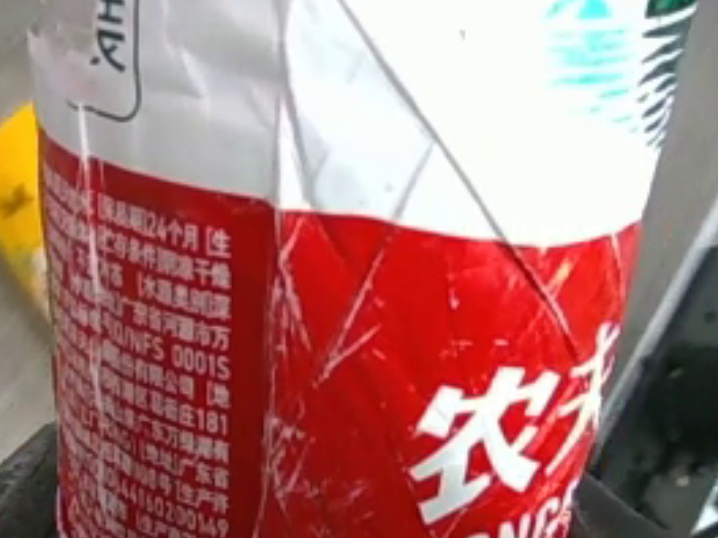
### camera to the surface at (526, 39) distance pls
7.2 cm

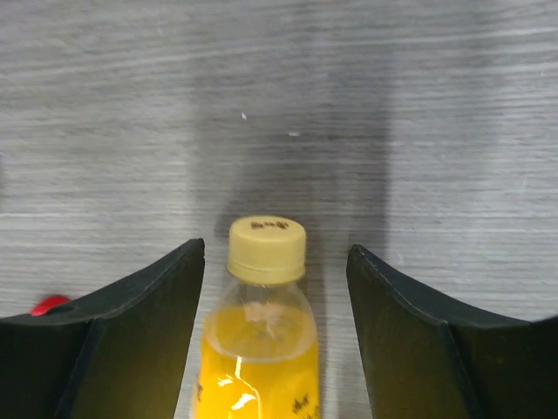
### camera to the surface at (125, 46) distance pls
13.8 cm

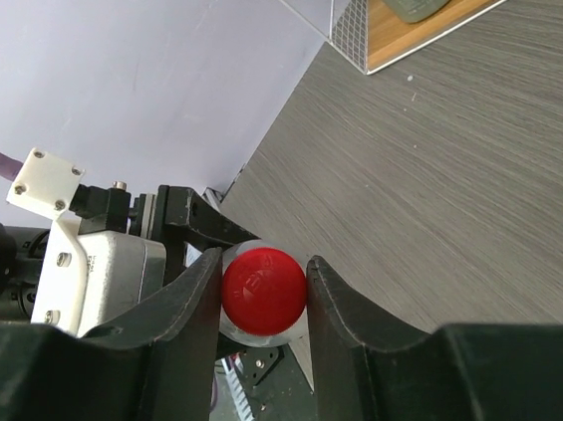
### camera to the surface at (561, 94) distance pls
34.5 cm

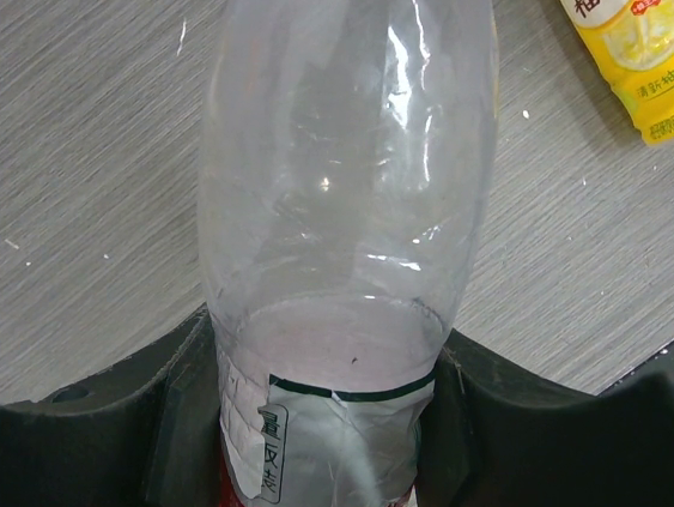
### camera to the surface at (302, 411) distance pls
8.7 cm

